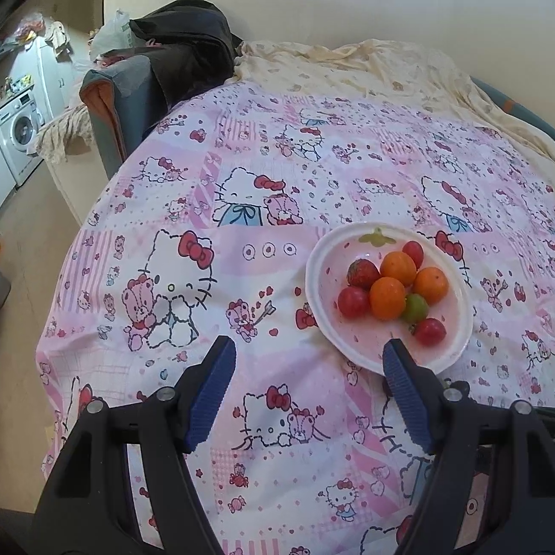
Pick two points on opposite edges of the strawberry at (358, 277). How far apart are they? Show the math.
Real size ≈ 3.4 cm
Edge pixels: (351, 286), (372, 263)
Size in the image = √((372 − 351)² + (286 − 263)²) = 31 px
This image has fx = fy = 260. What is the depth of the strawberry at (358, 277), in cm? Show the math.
Depth = focal length × real size ÷ size in the image = 260 × 3.4 ÷ 31 = 28.5 cm
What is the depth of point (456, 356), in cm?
22.6
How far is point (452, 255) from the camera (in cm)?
32.3
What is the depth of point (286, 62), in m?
0.925
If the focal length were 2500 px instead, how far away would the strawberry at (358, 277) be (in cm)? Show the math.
Depth = focal length × real size ÷ size in the image = 2500 × 3.4 ÷ 31 = 274.2 cm
